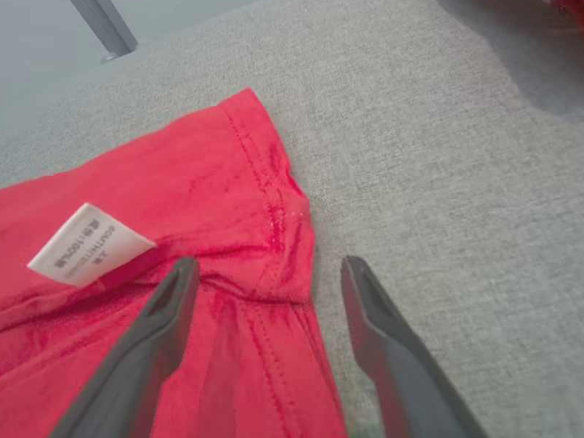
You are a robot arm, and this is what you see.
How much farther off is the spot at pixel (416, 213) than the spot at pixel (579, 350)?
[1] 67 mm [2] 33 mm
Answer: 2
Give me the depth of the spot at pixel (570, 240).
[1] 210 mm [2] 122 mm
Answer: 2
For this image, determine the depth of the spot at pixel (83, 100).
[1] 636 mm [2] 254 mm [3] 401 mm
Answer: 2
In this picture, how far from the camera is the spot at pixel (351, 173)?
[1] 45 mm [2] 285 mm [3] 154 mm [4] 83 mm
Answer: 3
I want to know how far the spot at pixel (245, 192) is from the camera.
[1] 142 mm [2] 91 mm
Answer: 1
distance the spot at pixel (245, 192) and the spot at pixel (351, 173)
[1] 105 mm [2] 30 mm [3] 69 mm [4] 45 mm
Answer: 4
